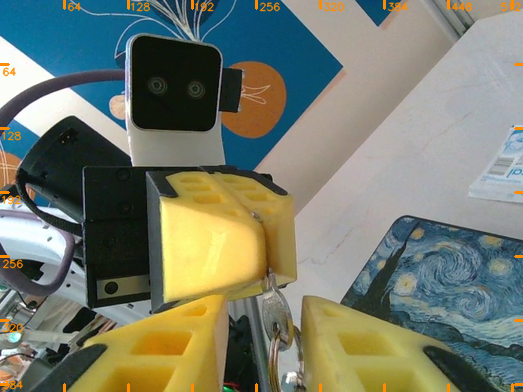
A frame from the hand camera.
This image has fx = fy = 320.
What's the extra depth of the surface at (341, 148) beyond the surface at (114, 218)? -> 61.6 centimetres
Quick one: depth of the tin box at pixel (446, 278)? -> 26.3 centimetres
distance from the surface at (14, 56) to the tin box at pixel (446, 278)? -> 80.2 centimetres
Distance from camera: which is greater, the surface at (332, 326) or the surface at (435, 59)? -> The surface at (435, 59)
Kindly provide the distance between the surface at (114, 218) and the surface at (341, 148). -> 67.9 centimetres
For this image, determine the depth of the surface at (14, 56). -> 62.2 centimetres
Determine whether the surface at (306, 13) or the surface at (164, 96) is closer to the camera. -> The surface at (164, 96)
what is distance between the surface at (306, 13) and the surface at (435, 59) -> 31.9 centimetres
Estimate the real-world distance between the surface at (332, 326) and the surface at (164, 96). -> 12.9 centimetres
